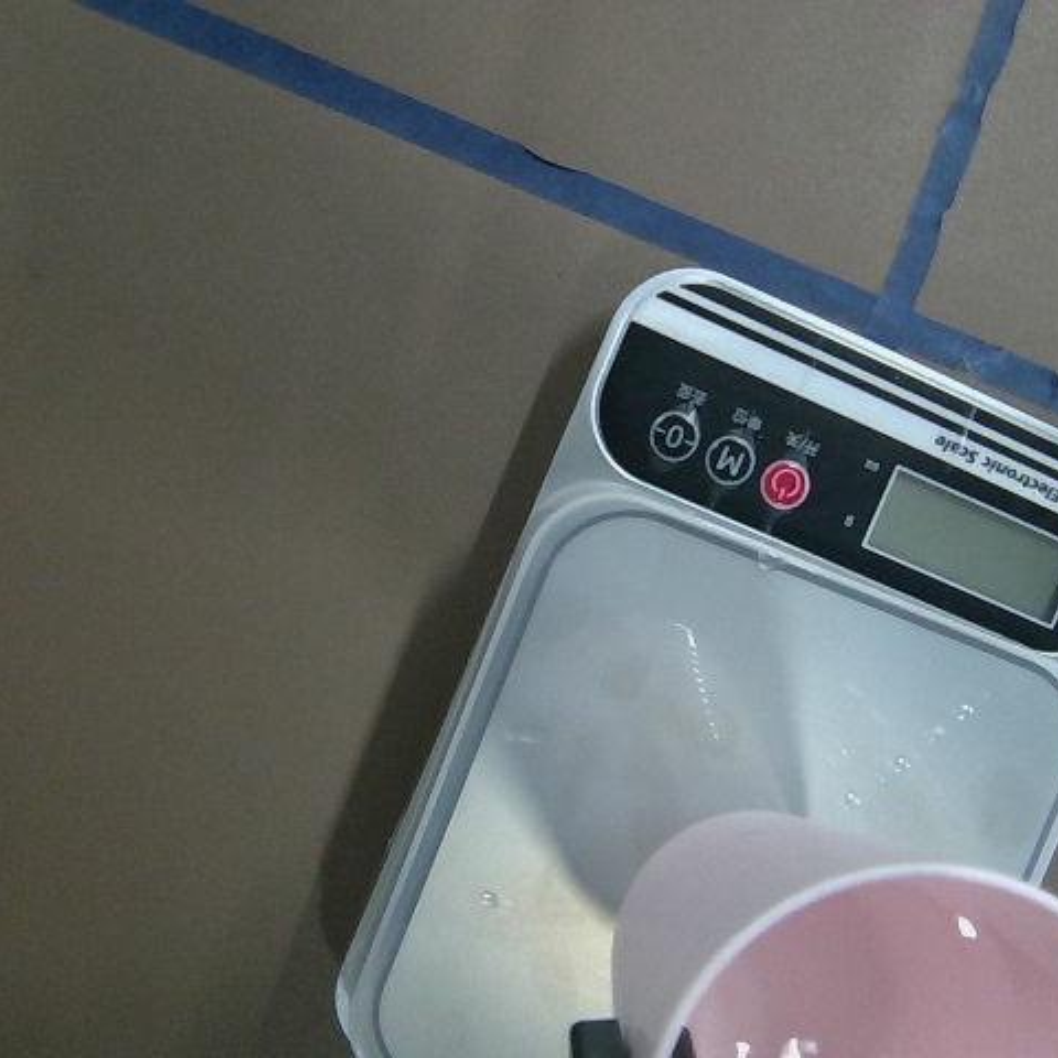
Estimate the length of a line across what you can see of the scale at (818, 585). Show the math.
Actual size: about 14.7 cm
Edge pixels: (481, 640), (1042, 876)
Apparent size = sqrt((1042 - 481)^2 + (876 - 640)^2) = 609 px
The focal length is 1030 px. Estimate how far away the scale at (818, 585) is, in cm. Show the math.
Depth = focal length * actual size / apparent size = 1030 * 14.7 / 609 = 24.9 cm
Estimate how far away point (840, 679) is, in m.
0.23
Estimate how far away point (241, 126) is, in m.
0.24
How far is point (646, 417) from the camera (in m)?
0.24
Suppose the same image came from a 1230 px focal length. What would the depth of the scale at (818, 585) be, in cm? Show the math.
Depth = focal length * actual size / apparent size = 1230 * 14.7 / 609 = 29.7 cm
